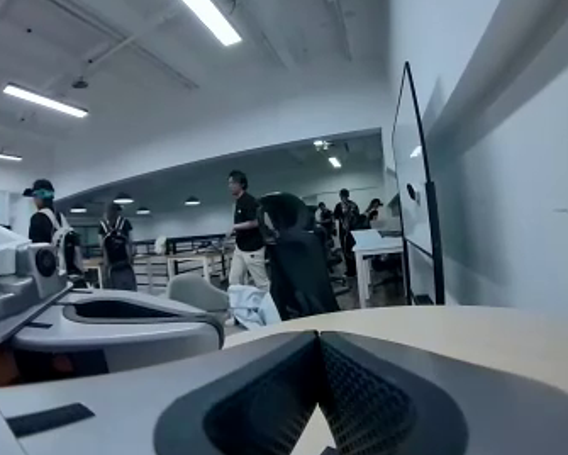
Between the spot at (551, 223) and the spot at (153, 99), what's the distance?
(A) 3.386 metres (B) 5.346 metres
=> (B) 5.346 metres
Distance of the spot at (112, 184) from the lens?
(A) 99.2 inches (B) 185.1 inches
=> (B) 185.1 inches
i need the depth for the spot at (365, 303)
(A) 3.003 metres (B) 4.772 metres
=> (A) 3.003 metres
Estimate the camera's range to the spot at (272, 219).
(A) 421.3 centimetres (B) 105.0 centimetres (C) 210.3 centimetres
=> (B) 105.0 centimetres
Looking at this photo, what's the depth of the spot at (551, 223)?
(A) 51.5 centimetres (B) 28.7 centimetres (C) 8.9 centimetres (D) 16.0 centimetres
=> (A) 51.5 centimetres
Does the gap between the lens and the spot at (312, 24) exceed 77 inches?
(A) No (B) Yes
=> (B) Yes
